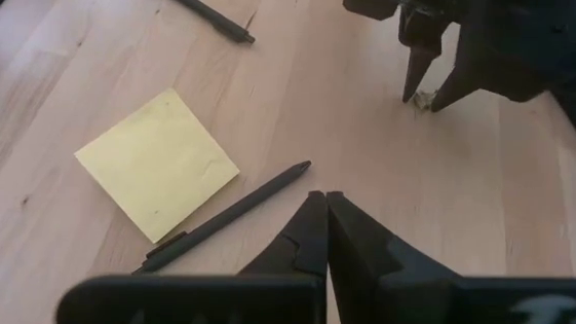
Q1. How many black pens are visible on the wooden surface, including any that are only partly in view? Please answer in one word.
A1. Two

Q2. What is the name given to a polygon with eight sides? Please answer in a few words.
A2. An octagon

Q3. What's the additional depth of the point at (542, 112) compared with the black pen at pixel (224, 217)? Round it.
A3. around 2 in

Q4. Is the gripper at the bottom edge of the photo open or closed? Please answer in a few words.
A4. It appears closed.

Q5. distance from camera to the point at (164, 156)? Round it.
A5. around 9 in

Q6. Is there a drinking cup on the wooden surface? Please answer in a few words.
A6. No, there is not.

